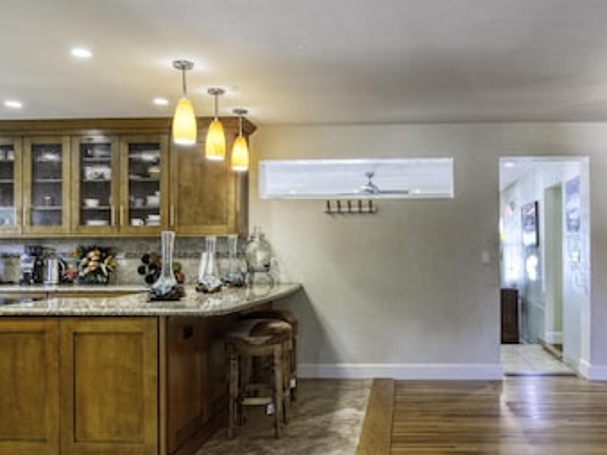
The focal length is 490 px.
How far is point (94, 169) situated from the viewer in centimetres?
500

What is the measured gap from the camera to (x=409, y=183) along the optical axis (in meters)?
4.80

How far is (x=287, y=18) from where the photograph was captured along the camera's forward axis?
2.64 metres

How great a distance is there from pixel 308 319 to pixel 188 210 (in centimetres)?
151

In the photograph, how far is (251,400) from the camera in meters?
3.27

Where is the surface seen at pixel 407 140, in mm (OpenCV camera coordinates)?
(1028, -831, 4674)

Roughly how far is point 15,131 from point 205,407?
3362 millimetres

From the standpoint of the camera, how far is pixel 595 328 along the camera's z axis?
4.25 meters

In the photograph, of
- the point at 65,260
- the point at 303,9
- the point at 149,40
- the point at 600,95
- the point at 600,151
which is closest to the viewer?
the point at 303,9

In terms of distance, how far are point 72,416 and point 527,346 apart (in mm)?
5197

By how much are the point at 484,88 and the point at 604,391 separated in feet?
9.20

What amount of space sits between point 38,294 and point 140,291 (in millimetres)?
872

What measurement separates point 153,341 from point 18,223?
2.99m

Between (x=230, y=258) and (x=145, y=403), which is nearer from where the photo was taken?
(x=145, y=403)

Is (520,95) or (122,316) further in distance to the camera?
(520,95)

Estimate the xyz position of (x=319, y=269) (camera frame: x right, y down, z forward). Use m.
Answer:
(0.19, 0.42, 4.80)

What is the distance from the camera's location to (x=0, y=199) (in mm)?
5129

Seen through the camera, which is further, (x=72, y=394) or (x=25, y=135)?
(x=25, y=135)

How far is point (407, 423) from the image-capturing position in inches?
132

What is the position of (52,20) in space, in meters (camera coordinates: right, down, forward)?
(-1.27, -1.06, 2.86)

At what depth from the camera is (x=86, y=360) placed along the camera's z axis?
2.81 m

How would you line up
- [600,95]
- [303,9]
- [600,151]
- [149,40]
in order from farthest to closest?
[600,151], [600,95], [149,40], [303,9]

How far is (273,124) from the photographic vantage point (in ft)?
16.0
